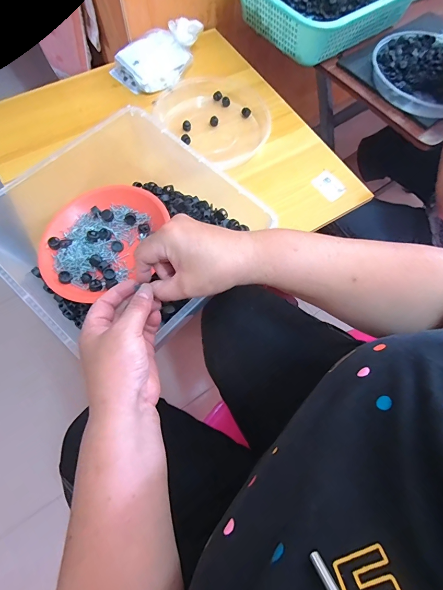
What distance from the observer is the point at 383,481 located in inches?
6.67

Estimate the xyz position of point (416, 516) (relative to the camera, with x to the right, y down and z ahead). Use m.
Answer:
(0.092, 0.105, 0.152)

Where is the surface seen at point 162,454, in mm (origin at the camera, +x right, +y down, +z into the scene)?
(-51, 138, 278)

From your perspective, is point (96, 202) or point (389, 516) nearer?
point (389, 516)

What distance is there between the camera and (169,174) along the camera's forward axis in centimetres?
55.8

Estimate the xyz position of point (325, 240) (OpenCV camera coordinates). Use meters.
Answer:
(0.098, -0.052, 0.303)

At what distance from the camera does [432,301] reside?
286mm

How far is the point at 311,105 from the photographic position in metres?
1.319

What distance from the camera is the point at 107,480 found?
232 mm

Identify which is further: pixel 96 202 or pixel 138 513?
pixel 96 202

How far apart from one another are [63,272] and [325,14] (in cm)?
94.7

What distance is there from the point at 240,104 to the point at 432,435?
76.7 cm

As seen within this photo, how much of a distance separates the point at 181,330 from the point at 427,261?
0.848 metres

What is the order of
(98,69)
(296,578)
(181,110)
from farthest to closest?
(98,69) > (181,110) > (296,578)

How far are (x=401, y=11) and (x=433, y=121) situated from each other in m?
0.369

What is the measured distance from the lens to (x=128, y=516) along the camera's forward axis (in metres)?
0.230

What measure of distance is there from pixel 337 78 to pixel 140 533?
3.038 feet

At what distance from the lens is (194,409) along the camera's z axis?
101.1cm

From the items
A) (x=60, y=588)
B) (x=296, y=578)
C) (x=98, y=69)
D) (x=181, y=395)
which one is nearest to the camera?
(x=296, y=578)

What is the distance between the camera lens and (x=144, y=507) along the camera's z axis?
0.784 feet

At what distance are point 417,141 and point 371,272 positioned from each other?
0.571 m

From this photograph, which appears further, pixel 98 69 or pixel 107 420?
pixel 98 69

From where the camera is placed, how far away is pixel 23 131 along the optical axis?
724 millimetres
